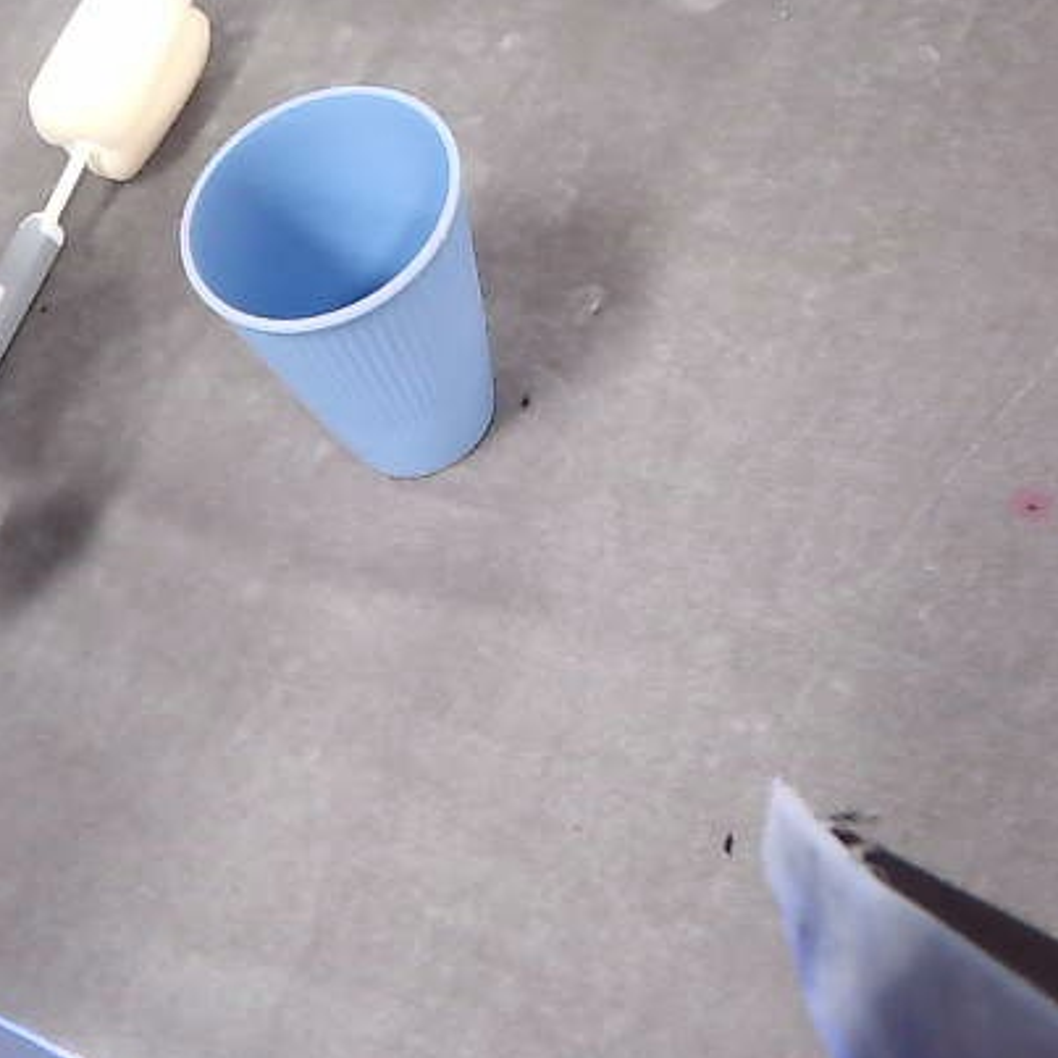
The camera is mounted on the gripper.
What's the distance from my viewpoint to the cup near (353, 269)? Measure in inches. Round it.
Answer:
Approximately 16 in.
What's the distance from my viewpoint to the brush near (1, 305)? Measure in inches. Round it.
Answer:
Approximately 19 in.
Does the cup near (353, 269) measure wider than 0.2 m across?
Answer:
no
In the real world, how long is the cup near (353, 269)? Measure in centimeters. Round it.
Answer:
Around 11 cm long.
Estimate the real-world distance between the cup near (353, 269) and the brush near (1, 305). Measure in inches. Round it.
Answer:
I get 7 in.
